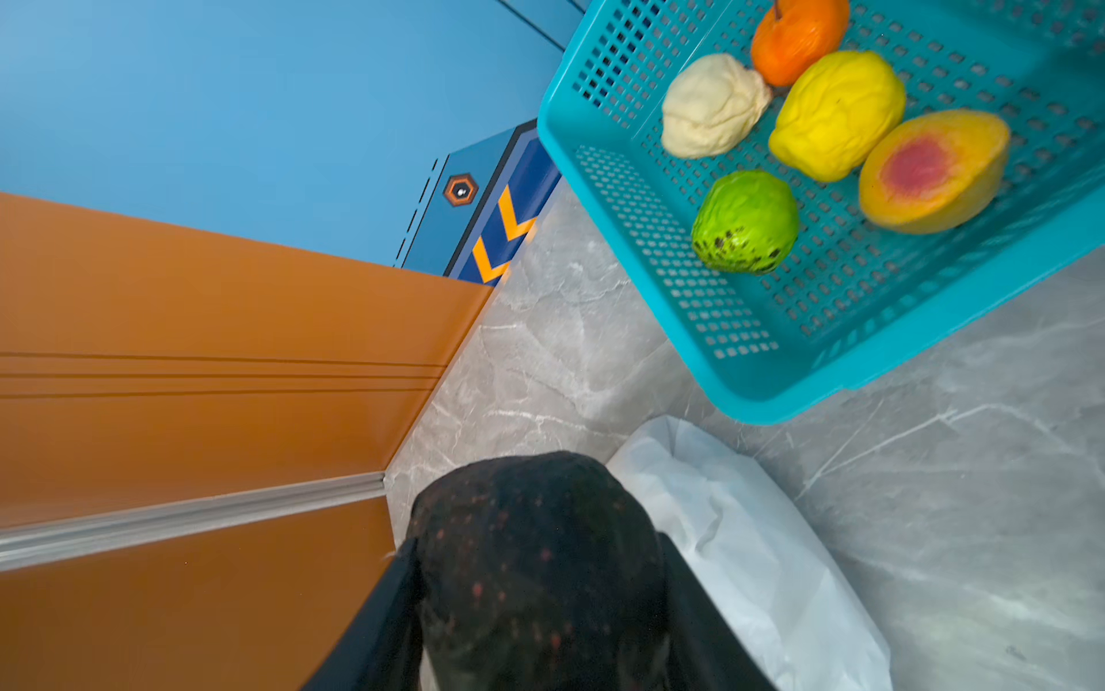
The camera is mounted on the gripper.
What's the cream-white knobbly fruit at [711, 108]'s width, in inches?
Approximately 2.9 inches
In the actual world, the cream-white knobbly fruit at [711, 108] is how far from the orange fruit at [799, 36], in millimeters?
Approximately 67 millimeters
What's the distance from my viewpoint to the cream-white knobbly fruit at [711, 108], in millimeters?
Approximately 307 millimeters
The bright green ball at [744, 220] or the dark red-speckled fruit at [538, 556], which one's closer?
The dark red-speckled fruit
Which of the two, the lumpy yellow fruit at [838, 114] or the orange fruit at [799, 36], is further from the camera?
The orange fruit
